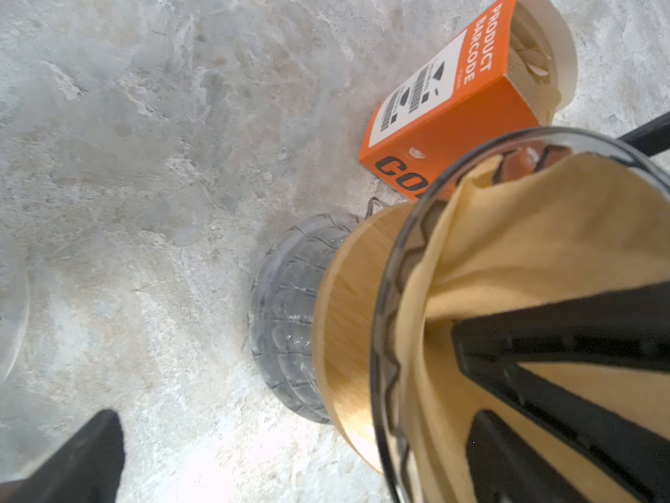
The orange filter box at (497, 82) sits 6 in from the gripper's fingertips.
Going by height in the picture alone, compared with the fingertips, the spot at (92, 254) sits higher.
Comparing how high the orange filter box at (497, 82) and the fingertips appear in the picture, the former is higher.
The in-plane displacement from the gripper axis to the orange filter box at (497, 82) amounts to 3 in to the right and 2 in up.
